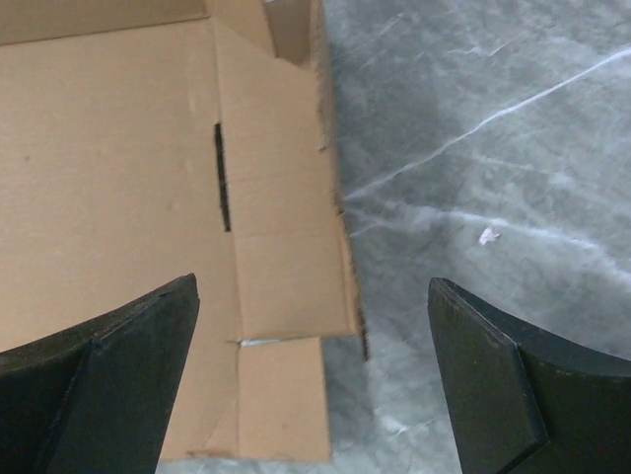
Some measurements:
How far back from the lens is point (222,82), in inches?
10.0
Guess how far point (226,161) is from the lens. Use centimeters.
25.0
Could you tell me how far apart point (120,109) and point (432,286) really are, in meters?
0.222
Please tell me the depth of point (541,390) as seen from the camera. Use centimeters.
7.0
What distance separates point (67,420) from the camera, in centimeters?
7.7
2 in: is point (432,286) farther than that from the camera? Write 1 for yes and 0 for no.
1
